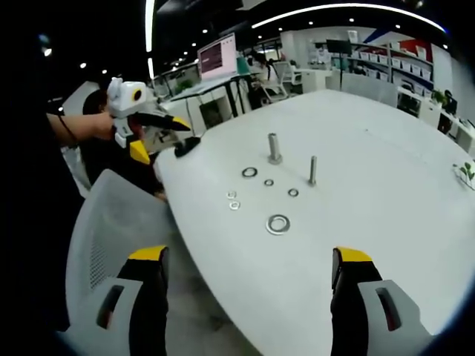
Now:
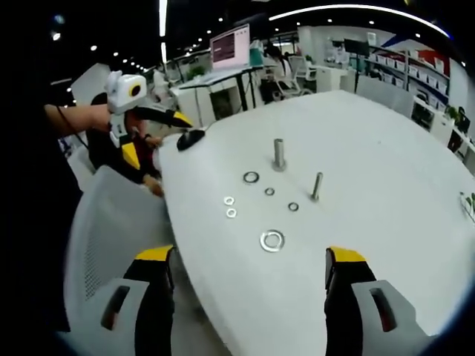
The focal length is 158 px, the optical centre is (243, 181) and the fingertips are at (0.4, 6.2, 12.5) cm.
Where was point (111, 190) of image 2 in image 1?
[116, 192]
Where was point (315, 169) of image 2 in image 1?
[310, 155]
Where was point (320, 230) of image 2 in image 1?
[320, 212]
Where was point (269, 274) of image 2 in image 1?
[278, 256]
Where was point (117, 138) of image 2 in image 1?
[124, 137]
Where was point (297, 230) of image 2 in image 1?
[300, 213]
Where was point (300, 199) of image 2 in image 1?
[299, 185]
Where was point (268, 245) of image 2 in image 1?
[273, 229]
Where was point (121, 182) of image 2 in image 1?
[124, 185]
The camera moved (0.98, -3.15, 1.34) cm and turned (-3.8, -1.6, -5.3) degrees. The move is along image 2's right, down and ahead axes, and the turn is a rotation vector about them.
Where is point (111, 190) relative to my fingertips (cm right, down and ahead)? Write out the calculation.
Same point in image 1: (116, 192)
Lens distortion: too large to triangulate
Depth ≈ 20.1 cm
Right of the camera ≈ -22.7 cm
Down from the camera ≈ 1.7 cm
Offset = (right, down, depth) - fingertips = (-22.7, 1.7, 20.1) - (0.4, 6.2, 12.5) = (-23.1, -4.5, 7.6) cm
Is that point where the fingertips would close? no
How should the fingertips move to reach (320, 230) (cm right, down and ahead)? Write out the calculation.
Same point in image 1: (320, 212)
Lens distortion: too large to triangulate
Depth ≈ 21.3 cm
Right of the camera ≈ 11.8 cm
Down from the camera ≈ 7.5 cm
Offset = (right, down, depth) - fingertips = (11.8, 7.5, 21.3) - (0.4, 6.2, 12.5) = (11.4, 1.3, 8.8) cm
Is that point where the fingertips would close? no
